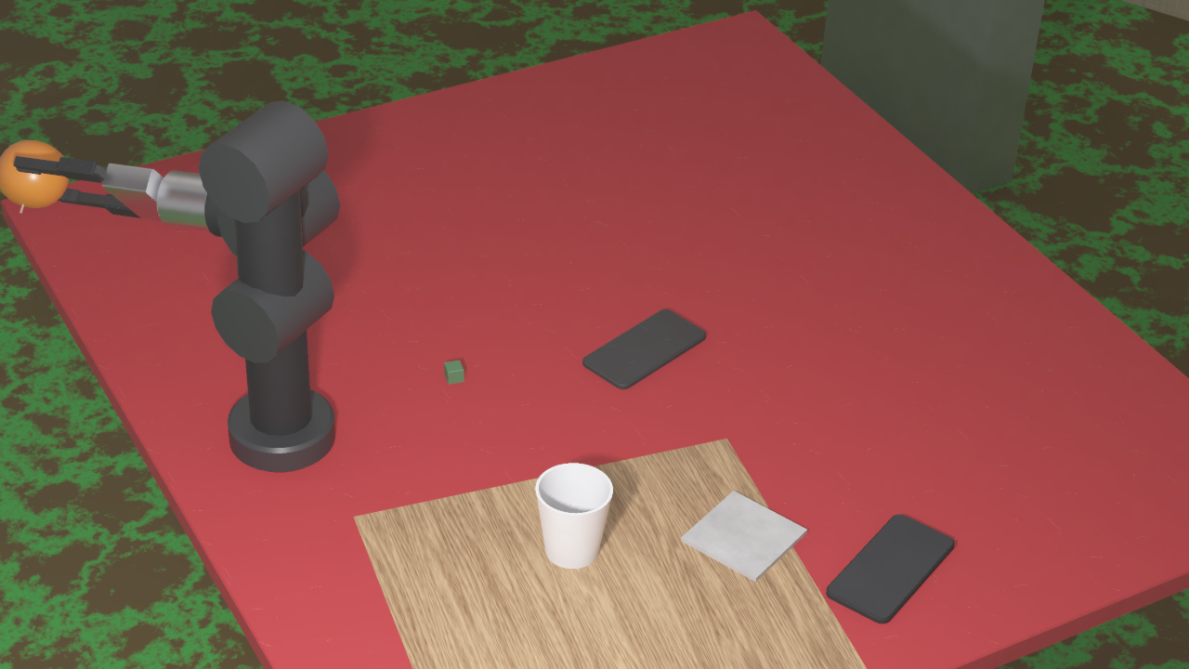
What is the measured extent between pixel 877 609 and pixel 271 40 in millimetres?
2428

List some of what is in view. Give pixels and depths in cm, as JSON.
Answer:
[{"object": "tile", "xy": [744, 535], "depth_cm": 232.5}, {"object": "phone", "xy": [644, 349], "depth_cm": 256.6}]

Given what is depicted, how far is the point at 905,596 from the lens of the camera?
2258 millimetres

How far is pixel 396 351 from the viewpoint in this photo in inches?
100.80

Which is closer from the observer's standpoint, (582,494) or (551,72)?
(582,494)

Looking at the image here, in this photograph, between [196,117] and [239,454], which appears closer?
[239,454]

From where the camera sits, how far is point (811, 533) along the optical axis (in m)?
2.340

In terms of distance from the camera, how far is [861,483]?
94.74 inches

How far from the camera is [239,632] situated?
3.057 m

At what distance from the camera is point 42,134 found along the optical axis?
4.028 m

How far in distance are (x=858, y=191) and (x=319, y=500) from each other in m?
0.888

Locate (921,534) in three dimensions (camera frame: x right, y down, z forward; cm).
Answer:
(34.7, 21.2, 233.3)

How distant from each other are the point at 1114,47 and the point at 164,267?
238.7 centimetres

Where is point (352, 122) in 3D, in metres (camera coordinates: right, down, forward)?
(-0.324, -0.284, 2.945)

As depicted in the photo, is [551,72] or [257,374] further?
[551,72]

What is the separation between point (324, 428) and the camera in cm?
239.4

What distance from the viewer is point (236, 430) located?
2.386 metres

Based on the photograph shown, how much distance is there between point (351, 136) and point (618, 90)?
1.245ft
